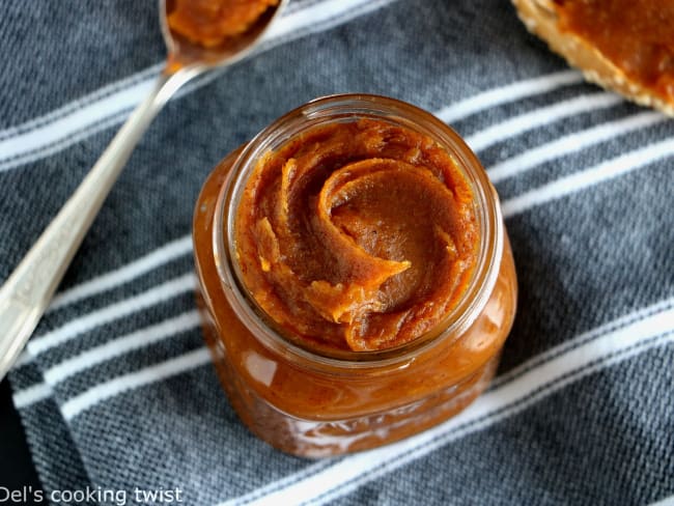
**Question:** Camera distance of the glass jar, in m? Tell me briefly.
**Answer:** Estimated at 0.304 m.

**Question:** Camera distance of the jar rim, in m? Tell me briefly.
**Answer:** Estimated at 0.311 m.

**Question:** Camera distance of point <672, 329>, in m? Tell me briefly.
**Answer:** Estimated at 0.355 m.

